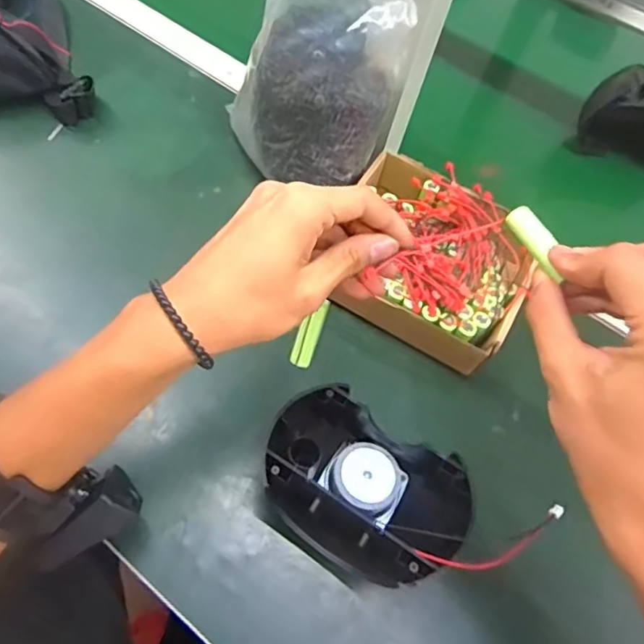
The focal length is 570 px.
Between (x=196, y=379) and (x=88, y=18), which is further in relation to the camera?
(x=88, y=18)

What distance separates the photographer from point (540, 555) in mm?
442

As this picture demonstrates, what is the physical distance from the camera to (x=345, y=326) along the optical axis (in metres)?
0.489

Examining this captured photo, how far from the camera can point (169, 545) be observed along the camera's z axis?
0.398 meters

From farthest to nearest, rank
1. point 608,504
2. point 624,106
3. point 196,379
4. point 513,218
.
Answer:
point 624,106
point 196,379
point 513,218
point 608,504

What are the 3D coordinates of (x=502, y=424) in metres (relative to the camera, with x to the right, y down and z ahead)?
(0.140, 0.079, 0.470)

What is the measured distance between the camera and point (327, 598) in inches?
15.63

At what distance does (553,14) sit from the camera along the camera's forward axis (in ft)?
2.726

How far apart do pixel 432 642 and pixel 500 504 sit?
11.3 centimetres

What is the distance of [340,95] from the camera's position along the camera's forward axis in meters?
0.431

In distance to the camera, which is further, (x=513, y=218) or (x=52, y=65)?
(x=52, y=65)

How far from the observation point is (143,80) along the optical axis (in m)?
0.596

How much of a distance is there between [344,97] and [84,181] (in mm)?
262

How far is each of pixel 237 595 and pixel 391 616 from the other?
105mm

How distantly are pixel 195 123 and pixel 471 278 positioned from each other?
1.063 ft

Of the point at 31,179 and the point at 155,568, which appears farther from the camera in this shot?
the point at 31,179

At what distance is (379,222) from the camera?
321 millimetres

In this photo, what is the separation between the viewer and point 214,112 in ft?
1.901

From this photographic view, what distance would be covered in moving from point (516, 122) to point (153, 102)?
639 mm

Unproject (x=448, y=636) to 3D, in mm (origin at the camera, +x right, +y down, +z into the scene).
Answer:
(83, 212, 413)

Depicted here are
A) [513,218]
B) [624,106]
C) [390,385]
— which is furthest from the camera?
[624,106]

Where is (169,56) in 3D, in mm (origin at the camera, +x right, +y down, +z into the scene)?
(-173, -302, 608)

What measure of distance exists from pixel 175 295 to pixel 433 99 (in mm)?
807
